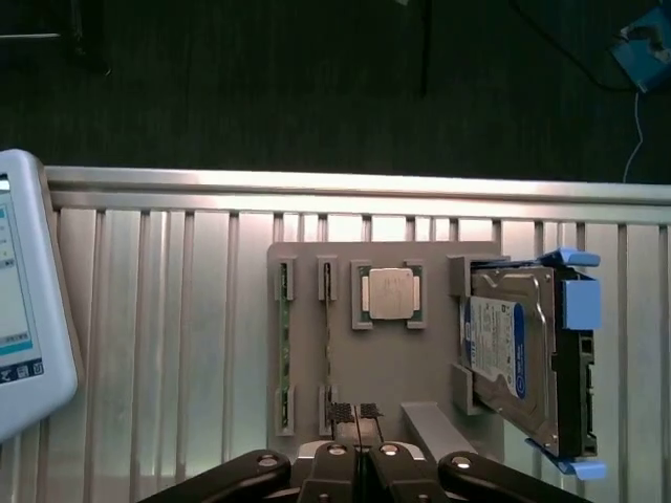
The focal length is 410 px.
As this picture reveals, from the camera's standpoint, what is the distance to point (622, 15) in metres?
1.307

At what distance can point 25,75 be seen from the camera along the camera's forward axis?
3.909ft

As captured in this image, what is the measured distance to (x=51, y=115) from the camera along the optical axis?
3.891ft

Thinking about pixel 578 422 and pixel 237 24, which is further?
pixel 237 24

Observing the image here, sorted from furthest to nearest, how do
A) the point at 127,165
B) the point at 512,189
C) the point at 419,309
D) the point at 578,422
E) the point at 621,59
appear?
the point at 621,59 → the point at 127,165 → the point at 512,189 → the point at 419,309 → the point at 578,422

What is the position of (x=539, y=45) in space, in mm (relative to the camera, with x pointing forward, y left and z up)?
(1279, -642, 661)

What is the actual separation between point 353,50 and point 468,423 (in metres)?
1.175

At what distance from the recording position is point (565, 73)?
127.7 cm

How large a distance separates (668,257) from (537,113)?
1027 mm

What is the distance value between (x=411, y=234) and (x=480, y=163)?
0.968 m

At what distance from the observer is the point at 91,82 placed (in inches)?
47.23

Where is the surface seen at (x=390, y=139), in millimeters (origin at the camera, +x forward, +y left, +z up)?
(1227, -166, 347)

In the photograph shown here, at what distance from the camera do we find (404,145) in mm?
1228

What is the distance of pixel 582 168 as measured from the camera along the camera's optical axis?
1252 millimetres

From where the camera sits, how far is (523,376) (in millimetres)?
249

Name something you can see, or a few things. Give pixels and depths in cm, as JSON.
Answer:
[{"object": "white tablet", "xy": [26, 304], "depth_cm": 32.3}, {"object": "CPU", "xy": [390, 292], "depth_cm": 35.0}, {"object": "blue-labelled hard drive", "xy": [509, 351], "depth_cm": 26.6}, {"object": "grey holder", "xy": [414, 367], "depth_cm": 36.1}]

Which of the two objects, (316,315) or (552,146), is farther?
(552,146)

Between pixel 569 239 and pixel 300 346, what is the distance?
0.266 meters
